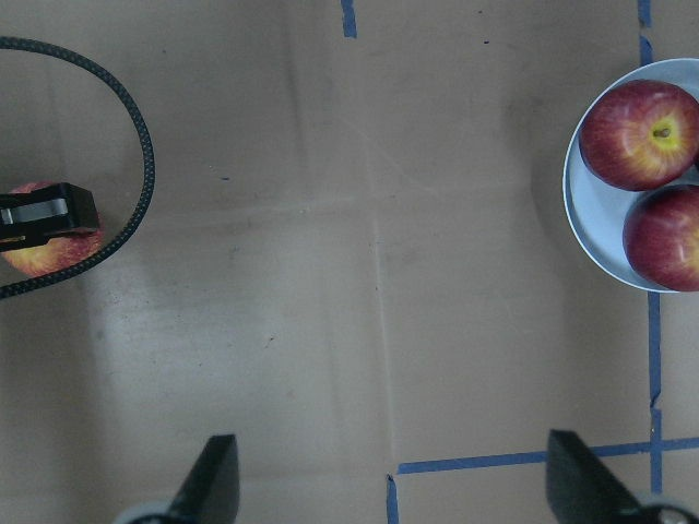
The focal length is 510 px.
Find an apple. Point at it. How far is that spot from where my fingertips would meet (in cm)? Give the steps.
Where the fingertips would meet: pixel (389, 446), depth ≈ 16.0 cm
Apple: pixel (639, 133), depth ≈ 34.3 cm
Ahead = object depth - fingertip depth = 34.3 - 16.0 = 18.3 cm
Right of the fingertips ≈ 18.4 cm
Down from the fingertips ≈ -14.6 cm
Distance = √(ahead² + right² + down²) = √(18.3² + 18.4² + (-14.6)²) = 29.8 cm
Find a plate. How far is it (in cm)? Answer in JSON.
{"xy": [597, 206], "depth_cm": 41.2}
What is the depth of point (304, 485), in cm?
45.5
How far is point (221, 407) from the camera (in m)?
0.45
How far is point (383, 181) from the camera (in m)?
0.42
